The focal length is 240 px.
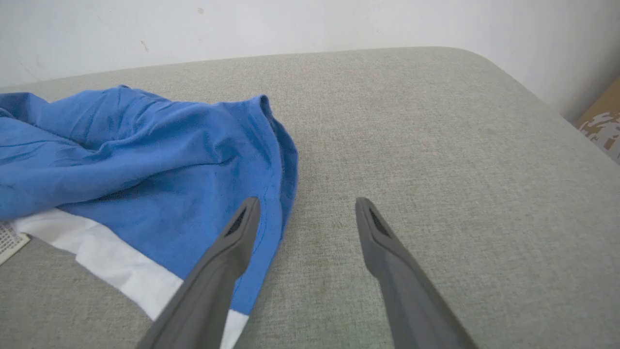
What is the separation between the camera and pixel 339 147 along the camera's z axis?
0.655 feet

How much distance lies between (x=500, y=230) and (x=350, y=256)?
0.101m

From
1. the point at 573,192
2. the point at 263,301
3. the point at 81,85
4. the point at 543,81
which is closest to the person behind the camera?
the point at 263,301

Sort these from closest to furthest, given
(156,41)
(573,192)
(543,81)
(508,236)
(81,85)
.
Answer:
1. (508,236)
2. (573,192)
3. (81,85)
4. (156,41)
5. (543,81)

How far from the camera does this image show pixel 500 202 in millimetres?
164

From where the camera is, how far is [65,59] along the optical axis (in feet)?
1.445

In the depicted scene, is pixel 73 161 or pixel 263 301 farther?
pixel 73 161

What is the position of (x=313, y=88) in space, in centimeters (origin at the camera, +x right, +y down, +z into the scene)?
(0.3, -11.6, 26.5)

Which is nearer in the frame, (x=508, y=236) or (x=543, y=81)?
(x=508, y=236)

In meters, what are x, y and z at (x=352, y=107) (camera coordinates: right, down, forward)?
(0.041, -0.086, 0.239)

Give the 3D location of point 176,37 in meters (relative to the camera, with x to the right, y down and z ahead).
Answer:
(-0.251, -0.288, 0.431)

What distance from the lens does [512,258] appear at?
0.139 metres

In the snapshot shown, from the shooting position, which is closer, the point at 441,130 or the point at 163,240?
the point at 163,240

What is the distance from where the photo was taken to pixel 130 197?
0.153 metres

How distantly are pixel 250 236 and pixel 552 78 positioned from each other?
76.4 cm

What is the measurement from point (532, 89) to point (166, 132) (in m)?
0.746

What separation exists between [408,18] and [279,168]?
1.504 ft

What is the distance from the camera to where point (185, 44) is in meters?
0.442

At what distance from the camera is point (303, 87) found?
267 mm

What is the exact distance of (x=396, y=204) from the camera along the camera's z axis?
164 millimetres

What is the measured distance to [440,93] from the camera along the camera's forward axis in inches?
10.12

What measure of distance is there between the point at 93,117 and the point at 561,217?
336 millimetres

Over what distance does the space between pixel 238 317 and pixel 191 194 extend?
3.28 inches
